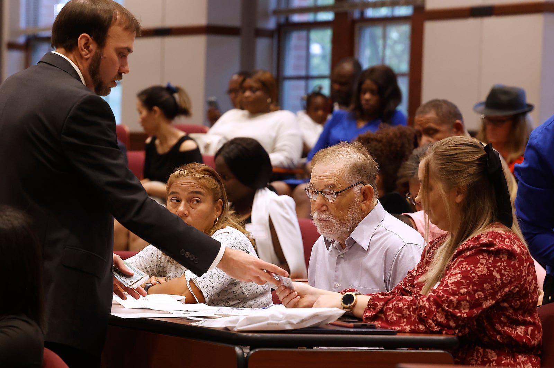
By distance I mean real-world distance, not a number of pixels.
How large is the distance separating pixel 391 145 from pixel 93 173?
3652mm

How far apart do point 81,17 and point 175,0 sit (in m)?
13.6

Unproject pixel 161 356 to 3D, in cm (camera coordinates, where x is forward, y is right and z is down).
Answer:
(410, -35, 52)

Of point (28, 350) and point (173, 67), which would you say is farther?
point (173, 67)

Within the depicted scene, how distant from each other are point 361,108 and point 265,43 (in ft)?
26.3

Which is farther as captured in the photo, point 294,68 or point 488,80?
point 294,68

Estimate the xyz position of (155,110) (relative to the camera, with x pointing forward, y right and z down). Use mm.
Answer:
(10750, -952, -576)

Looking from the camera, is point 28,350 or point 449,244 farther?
point 449,244

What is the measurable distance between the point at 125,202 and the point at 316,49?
1337 centimetres

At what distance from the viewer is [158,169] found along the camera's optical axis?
10.4 metres

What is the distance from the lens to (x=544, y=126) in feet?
16.2

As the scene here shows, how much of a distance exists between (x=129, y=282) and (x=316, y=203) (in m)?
0.85

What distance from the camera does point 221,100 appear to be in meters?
17.3

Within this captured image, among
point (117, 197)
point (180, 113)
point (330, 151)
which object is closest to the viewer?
point (117, 197)

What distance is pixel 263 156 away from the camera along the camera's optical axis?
742 centimetres

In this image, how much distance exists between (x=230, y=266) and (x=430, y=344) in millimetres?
817

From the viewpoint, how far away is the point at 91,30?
410 cm

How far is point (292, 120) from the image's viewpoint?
10.9 metres

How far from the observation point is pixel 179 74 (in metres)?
17.4

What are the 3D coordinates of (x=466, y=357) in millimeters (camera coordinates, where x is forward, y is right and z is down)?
(3691, 512, 469)

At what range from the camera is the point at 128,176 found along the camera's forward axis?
391 cm

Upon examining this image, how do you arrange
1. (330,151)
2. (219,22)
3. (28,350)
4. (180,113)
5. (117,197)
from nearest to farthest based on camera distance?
(28,350), (117,197), (330,151), (180,113), (219,22)

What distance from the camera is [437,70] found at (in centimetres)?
1334
